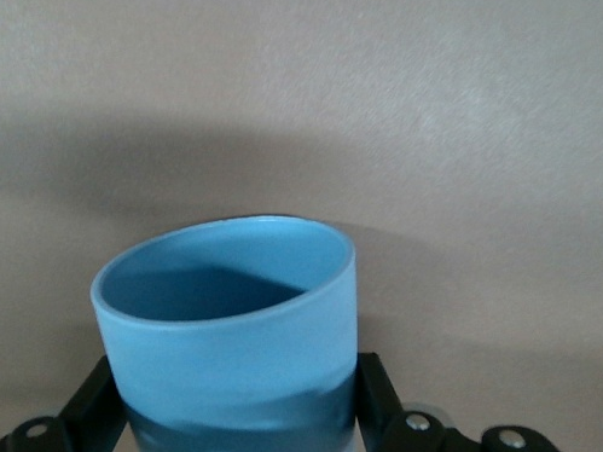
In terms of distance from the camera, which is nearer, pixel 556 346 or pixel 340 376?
pixel 340 376

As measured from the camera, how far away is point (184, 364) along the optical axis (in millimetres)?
112

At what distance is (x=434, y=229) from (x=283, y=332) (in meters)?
0.080

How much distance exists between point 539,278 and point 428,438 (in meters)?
0.091

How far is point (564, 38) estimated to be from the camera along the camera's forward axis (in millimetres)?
157

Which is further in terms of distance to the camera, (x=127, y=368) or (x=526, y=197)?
(x=526, y=197)

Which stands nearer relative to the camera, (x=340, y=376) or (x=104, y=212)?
(x=340, y=376)

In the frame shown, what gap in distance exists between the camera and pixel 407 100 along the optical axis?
0.527ft

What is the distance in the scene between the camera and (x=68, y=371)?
0.182 m

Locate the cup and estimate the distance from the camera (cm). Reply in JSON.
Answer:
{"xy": [228, 337], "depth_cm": 10.9}

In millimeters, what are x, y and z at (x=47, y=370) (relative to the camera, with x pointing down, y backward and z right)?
(57, -181, -101)

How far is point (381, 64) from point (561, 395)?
14.0 centimetres

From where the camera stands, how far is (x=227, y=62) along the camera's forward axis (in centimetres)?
15.8

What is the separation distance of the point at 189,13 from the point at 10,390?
163 millimetres

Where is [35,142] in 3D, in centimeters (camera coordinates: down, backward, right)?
(-3.1, -16.3, -9.7)

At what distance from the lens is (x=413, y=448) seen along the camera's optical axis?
106 millimetres

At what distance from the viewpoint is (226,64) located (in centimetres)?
15.8

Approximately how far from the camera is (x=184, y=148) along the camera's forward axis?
6.44 inches
